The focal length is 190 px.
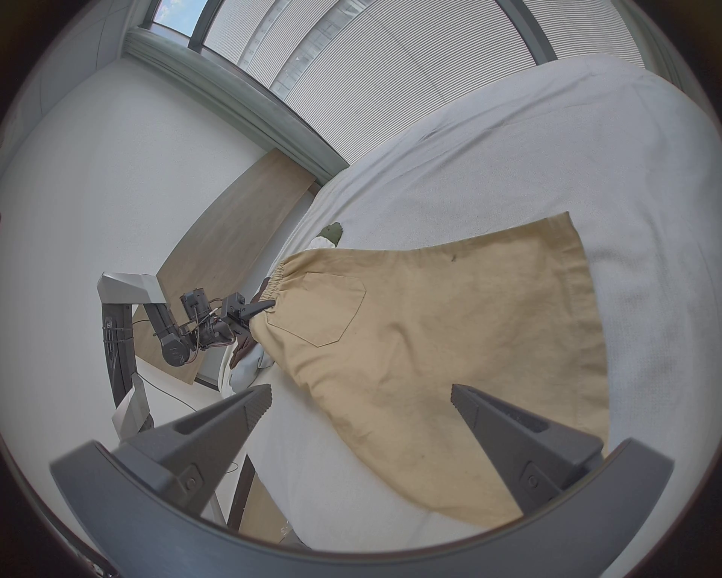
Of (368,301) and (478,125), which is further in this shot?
(478,125)

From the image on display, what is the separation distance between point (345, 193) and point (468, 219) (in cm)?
65.1

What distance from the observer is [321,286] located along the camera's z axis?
32.8 cm

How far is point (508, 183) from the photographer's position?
0.701 ft

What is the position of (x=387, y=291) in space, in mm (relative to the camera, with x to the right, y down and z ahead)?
(35, 2, 257)

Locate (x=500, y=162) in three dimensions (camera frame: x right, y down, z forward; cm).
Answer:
(23.1, -21.0, 24.3)

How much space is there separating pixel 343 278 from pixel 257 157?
136.8 cm

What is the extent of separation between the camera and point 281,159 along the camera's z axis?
1156mm

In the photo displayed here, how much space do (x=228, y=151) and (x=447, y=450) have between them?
1610 millimetres

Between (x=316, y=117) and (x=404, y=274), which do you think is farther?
(x=316, y=117)

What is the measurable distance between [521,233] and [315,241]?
491mm

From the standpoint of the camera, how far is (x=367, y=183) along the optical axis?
619 millimetres

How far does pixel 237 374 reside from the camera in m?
0.441

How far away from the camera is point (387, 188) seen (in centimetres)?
48.9

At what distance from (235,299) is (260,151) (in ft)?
4.373

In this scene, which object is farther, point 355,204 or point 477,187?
point 355,204

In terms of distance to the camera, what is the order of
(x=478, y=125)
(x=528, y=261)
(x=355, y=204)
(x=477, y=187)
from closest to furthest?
(x=528, y=261) → (x=477, y=187) → (x=478, y=125) → (x=355, y=204)

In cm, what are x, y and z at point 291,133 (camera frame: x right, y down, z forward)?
(-44.7, -100.9, 100.7)

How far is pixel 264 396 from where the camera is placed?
8.4 cm

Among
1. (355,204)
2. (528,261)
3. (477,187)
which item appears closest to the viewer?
(528,261)

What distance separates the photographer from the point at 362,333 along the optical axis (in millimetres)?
236

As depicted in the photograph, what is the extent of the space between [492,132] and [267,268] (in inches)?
43.62

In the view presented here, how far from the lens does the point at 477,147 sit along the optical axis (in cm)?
30.5
